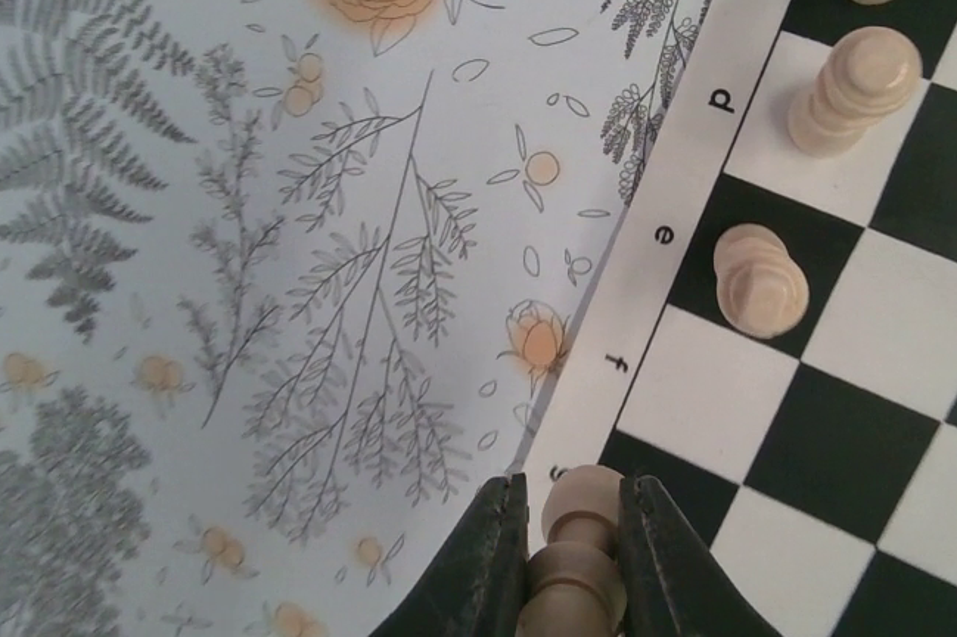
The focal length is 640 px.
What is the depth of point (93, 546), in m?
0.227
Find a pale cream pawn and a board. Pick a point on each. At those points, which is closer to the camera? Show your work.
Pale cream pawn: pixel (867, 83), depth ~ 11.0 cm
Board: pixel (914, 456), depth ~ 16.0 cm
Comparison: 11.0 < 16.0
Closer to the camera: pale cream pawn
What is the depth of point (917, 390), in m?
0.158
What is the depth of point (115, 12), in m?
0.199
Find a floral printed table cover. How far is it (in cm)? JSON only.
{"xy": [294, 136], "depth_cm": 19.0}
